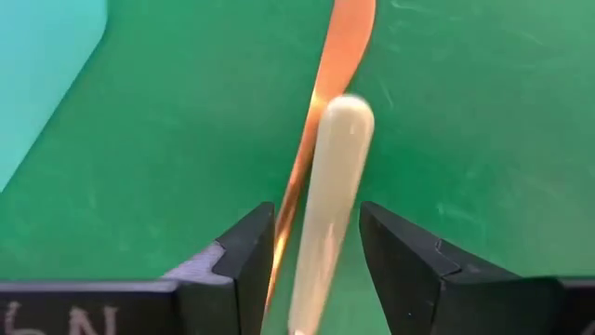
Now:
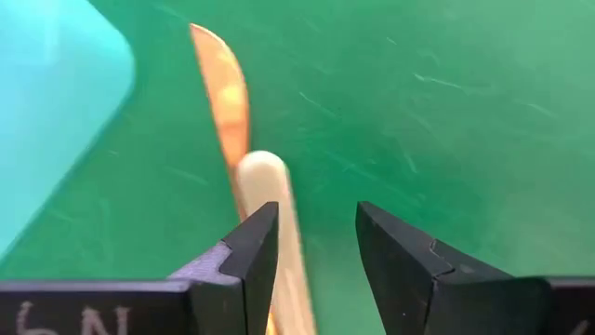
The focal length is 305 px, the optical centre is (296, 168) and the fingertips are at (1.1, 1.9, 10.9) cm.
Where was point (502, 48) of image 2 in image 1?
out of view
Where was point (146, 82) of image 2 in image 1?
[119, 21]
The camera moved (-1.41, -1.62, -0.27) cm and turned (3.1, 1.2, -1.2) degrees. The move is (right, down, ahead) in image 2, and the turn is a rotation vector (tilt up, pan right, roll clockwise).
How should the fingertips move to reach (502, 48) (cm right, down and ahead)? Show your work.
In image 1: out of view, so can't triangulate
Depth ≈ 10.7 cm
Right of the camera = (x − centre x) × depth ÷ focal length = (502 − 296) × 10.7 ÷ 305 = 7.2 cm
Down from the camera = (y − centre y) × depth ÷ focal length = (48 − 168) × 10.7 ÷ 305 = -4.2 cm
Offset = (right, down, depth) − fingertips = (7.2, -4.2, 10.7) − (1.1, 1.9, 10.9) = (6.1, -6.1, -0.2) cm
Would the fingertips close on that exact spot? no
